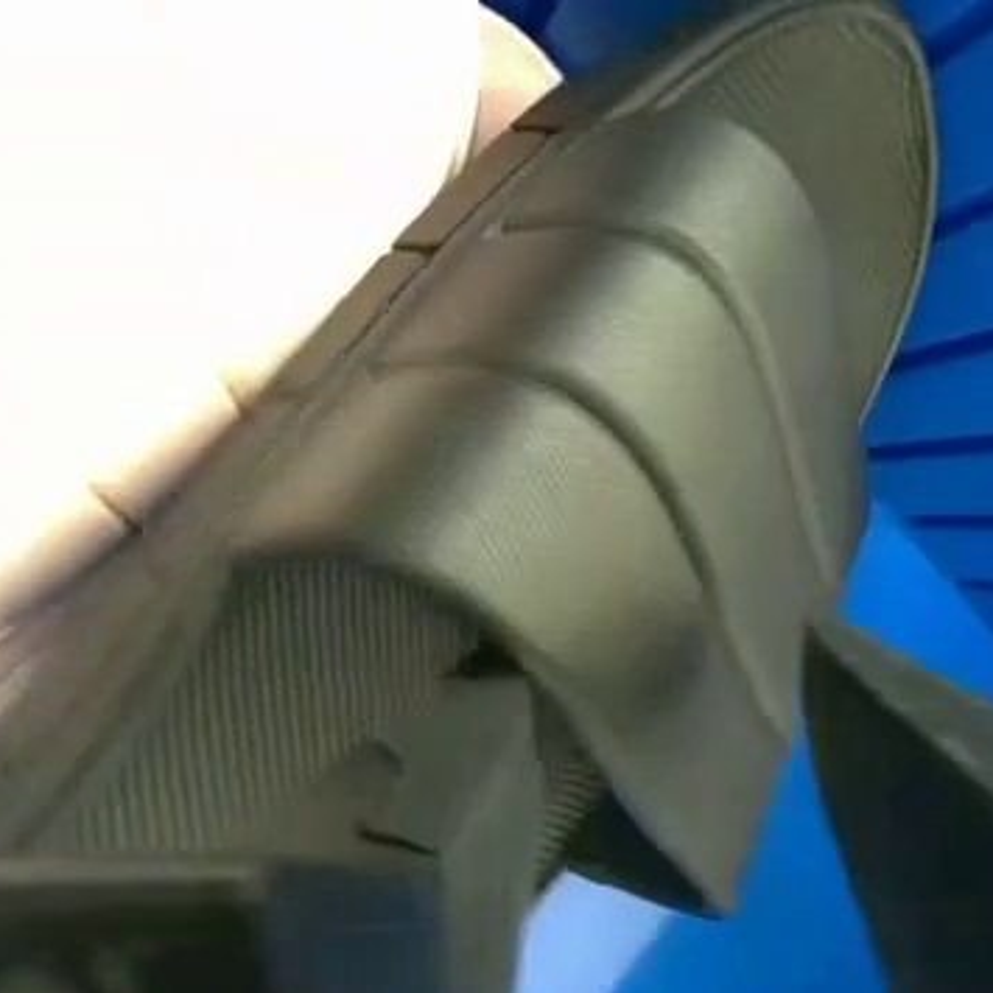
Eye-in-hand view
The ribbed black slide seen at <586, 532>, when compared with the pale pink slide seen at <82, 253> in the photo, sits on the right.
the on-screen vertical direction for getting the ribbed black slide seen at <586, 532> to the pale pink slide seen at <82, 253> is up
